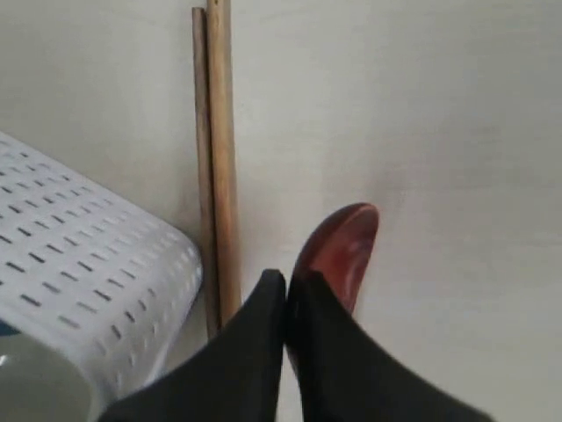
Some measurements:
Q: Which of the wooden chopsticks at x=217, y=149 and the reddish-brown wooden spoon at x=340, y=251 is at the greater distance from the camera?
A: The wooden chopsticks, by depth.
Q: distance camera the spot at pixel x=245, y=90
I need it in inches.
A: 6.3 inches or so.
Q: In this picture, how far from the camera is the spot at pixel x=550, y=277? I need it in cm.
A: I'd estimate 15.7 centimetres.
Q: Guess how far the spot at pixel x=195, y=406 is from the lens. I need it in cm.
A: The camera is 5.6 centimetres from the spot at pixel x=195, y=406.
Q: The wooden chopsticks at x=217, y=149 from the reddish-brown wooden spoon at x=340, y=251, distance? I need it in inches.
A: Around 2.4 inches.
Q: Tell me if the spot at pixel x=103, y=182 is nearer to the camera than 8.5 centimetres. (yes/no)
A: No
